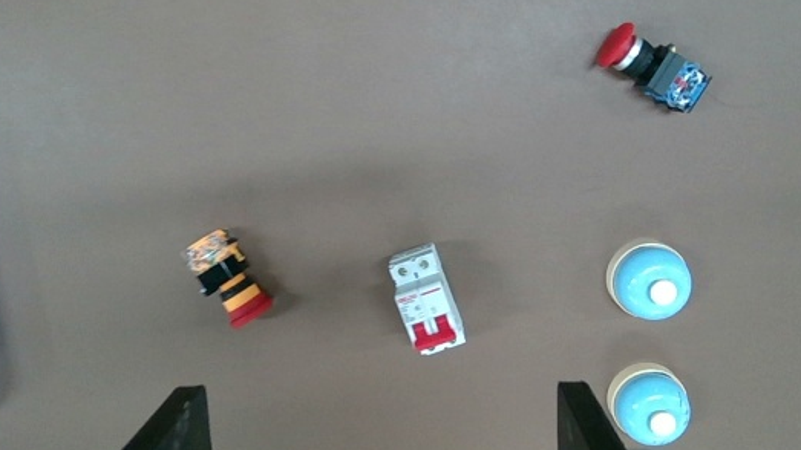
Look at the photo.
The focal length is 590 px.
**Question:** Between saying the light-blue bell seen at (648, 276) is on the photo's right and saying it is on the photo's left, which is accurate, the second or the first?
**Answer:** the first

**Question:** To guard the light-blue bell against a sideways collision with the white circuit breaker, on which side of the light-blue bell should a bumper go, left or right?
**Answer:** left

